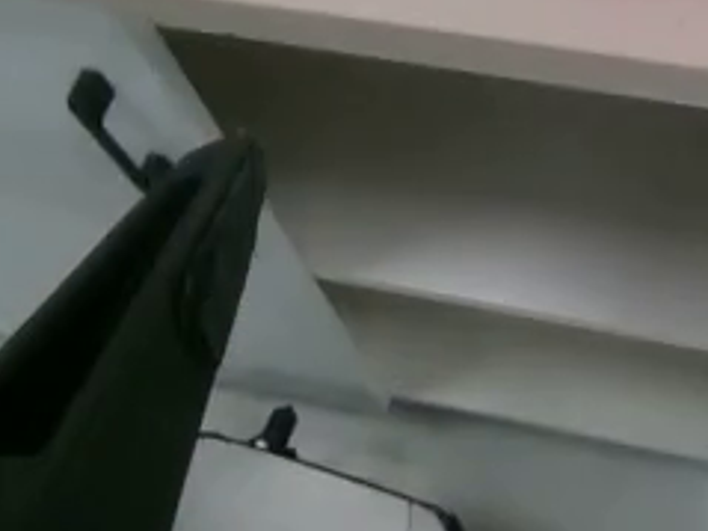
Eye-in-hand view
Give me the range from the camera to point (75, 63). Reply in plain English.
=> In this image, the depth of point (75, 63) is roughly 49.3 centimetres.
Give me the range from the camera to point (659, 271). Reply in plain English.
=> In this image, the depth of point (659, 271) is roughly 67.0 centimetres.
Give me the range from the camera to point (528, 170). Reply in plain English.
=> In this image, the depth of point (528, 170) is roughly 72.6 centimetres.
Give me the range from the camera to point (433, 381). Reply in plain English.
=> In this image, the depth of point (433, 381) is roughly 96.8 centimetres.
Give me the range from the camera to point (111, 75). Reply in plain English.
=> In this image, the depth of point (111, 75) is roughly 49.6 centimetres.
Give me the range from the camera to point (582, 523). Reply in plain English.
=> In this image, the depth of point (582, 523) is roughly 100.2 centimetres.
